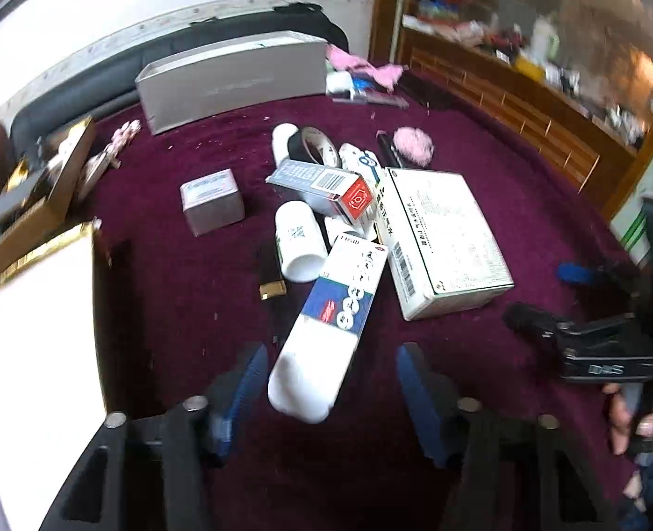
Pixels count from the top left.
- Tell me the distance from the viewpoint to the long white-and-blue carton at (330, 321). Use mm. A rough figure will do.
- 153 millimeters
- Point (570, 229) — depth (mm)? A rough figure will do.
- 274 millimeters
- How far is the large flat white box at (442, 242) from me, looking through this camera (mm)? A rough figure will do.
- 173 millimeters
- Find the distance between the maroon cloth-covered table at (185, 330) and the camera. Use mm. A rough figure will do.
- 179 millimeters
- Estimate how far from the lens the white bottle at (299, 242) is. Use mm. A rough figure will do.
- 195 millimeters
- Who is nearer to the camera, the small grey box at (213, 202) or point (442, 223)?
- point (442, 223)
